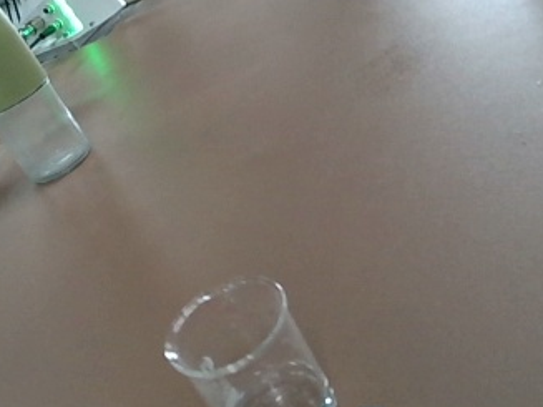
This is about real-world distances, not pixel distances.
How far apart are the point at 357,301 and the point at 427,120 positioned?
0.15m

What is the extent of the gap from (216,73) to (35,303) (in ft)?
1.06

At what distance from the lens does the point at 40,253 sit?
19.26 inches

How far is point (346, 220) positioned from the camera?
36.2 centimetres

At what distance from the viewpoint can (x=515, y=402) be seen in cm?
23.5

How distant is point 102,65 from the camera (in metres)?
0.90

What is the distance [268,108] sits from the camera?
53.1cm

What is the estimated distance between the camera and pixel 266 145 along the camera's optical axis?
18.81 inches

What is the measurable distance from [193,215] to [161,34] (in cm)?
53.8

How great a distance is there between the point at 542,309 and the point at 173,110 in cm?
43.4

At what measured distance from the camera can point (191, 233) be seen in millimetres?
421

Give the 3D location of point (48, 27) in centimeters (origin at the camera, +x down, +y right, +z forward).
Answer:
(-31.3, -39.6, 110.3)

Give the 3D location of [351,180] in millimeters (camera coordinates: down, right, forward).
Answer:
(-14, 47, 393)

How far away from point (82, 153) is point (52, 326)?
0.850 feet

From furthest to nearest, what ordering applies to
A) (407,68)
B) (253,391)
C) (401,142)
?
1. (407,68)
2. (401,142)
3. (253,391)

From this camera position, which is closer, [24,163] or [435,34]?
[435,34]

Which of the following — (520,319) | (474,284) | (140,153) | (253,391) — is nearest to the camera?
(253,391)

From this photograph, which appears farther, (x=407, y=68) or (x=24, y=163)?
(x=24, y=163)

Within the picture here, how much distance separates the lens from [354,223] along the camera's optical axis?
1.174 feet

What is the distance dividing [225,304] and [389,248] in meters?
0.09

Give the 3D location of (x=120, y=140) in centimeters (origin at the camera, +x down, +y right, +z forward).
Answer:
(-6.2, -14.9, 62.2)

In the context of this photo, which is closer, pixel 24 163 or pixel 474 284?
pixel 474 284

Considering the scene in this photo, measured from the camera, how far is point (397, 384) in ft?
0.85
